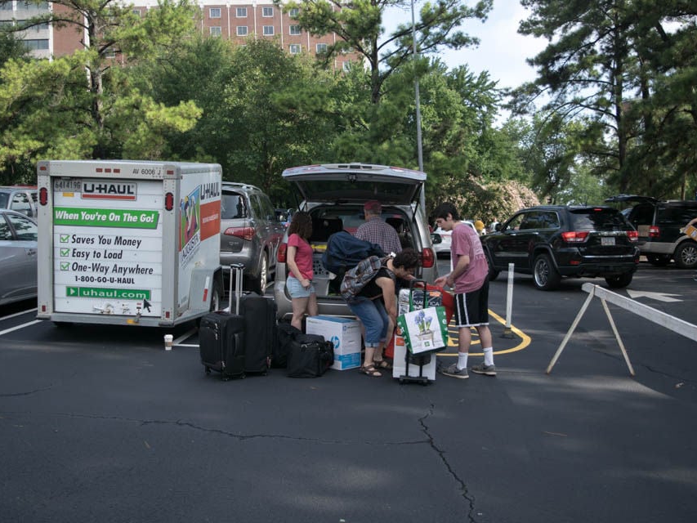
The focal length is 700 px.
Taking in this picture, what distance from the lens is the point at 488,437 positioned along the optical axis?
5293mm

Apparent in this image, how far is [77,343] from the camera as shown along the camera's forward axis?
8.53 meters

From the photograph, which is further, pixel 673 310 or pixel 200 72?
pixel 200 72

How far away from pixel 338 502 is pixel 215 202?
6.21m

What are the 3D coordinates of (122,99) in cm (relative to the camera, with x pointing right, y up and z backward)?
(-798, 572, -2460)

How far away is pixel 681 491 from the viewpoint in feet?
14.2

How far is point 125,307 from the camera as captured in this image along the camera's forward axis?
27.4ft

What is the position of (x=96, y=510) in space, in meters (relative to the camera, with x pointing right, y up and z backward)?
(-1.40, -1.39, -3.89)

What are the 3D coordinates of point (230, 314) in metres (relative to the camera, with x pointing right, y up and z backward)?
(-1.22, -0.54, -7.17)

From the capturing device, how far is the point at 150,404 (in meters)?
6.00

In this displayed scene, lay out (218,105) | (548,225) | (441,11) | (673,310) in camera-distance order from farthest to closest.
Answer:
(218,105) > (441,11) > (548,225) > (673,310)

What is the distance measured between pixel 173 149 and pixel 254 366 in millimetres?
28176

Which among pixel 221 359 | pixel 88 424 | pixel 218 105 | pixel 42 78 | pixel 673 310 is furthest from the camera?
pixel 218 105

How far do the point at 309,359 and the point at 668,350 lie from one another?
4747mm

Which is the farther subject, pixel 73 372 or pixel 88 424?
pixel 73 372

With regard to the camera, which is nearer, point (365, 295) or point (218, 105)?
point (365, 295)

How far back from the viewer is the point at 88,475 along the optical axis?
4.38 m

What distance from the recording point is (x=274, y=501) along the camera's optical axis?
13.3ft

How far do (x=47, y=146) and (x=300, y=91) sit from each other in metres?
9.25

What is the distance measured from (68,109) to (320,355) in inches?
844

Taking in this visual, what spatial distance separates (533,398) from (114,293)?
497 cm

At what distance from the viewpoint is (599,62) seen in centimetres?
2801

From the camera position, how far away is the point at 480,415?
232 inches
